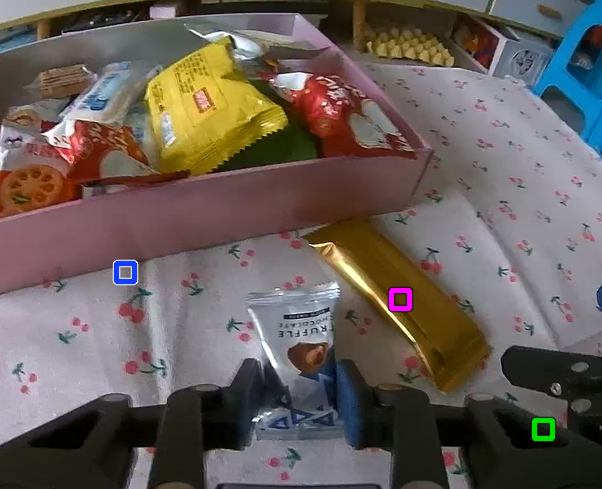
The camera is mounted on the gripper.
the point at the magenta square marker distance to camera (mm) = 185
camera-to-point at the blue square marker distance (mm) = 180
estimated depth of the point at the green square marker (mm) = 72
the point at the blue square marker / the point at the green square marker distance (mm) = 173
